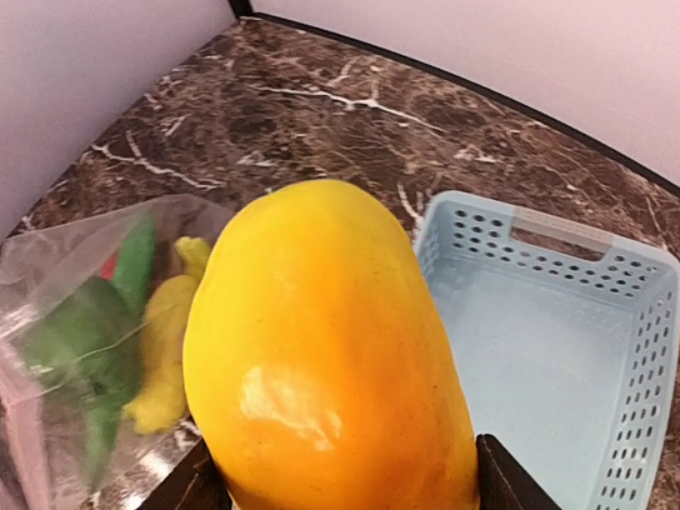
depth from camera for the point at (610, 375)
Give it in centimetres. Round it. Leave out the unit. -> 30
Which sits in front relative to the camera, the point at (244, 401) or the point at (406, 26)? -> point at (244, 401)
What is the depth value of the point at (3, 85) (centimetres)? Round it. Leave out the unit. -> 45
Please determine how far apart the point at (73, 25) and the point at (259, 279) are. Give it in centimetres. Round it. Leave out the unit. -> 66
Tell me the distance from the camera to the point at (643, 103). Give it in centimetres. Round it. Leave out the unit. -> 35
